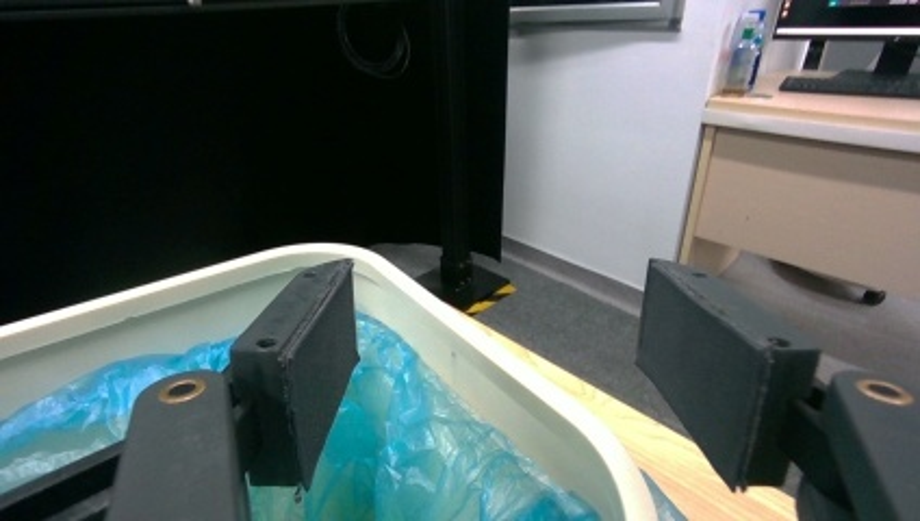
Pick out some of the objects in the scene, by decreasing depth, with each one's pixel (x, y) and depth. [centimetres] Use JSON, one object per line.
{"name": "black metal stand", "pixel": [456, 281], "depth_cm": 179.8}
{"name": "black cable", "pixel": [398, 61], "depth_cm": 150.3}
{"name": "black keyboard", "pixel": [845, 83], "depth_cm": 127.6}
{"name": "clear plastic bottle", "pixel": [743, 59], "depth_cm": 122.9}
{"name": "wooden desk", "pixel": [829, 185], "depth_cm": 114.6}
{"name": "black curtain", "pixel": [137, 148], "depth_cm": 110.1}
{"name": "wooden desk", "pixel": [671, 459], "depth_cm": 47.2}
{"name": "white plastic bin", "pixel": [567, 441], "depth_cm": 11.2}

